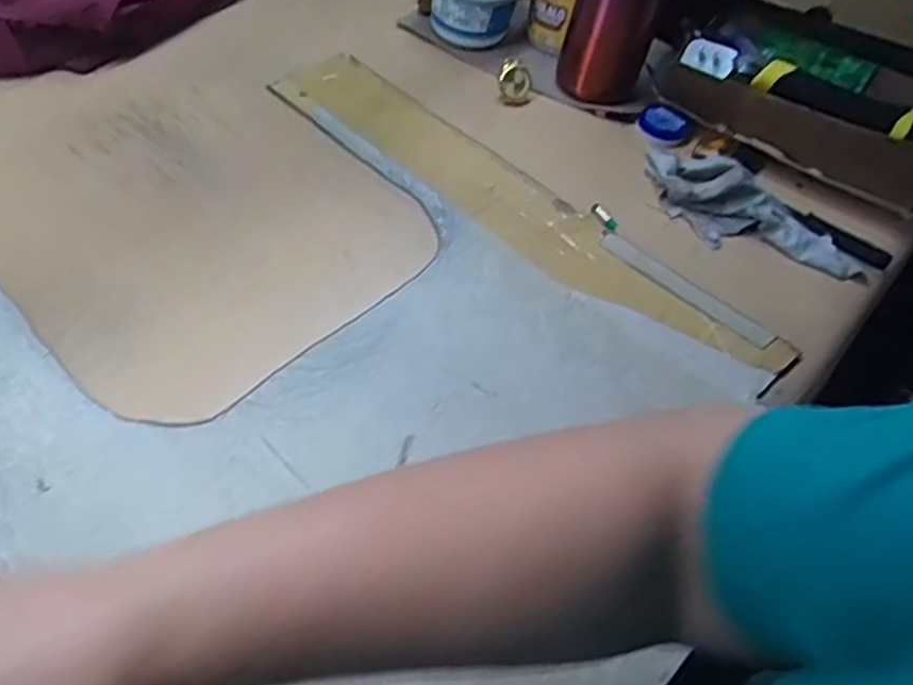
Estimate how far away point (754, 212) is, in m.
0.54
